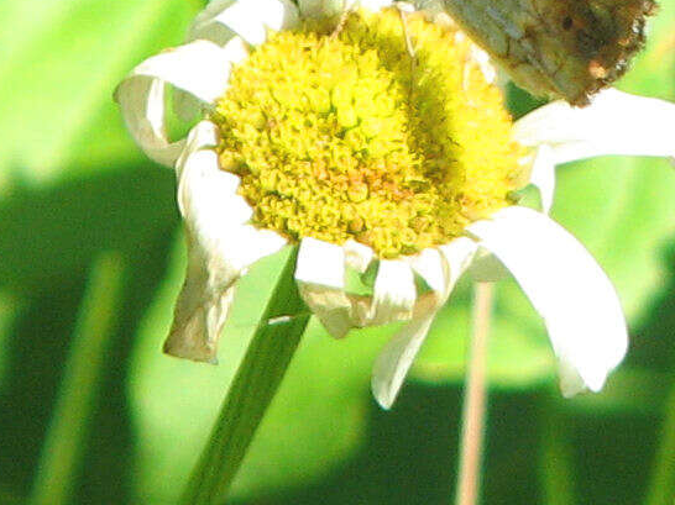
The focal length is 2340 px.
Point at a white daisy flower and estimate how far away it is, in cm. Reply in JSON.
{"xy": [369, 151], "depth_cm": 11.9}
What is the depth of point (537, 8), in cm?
13.3
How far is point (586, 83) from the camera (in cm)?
12.8
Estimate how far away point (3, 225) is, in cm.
15.3
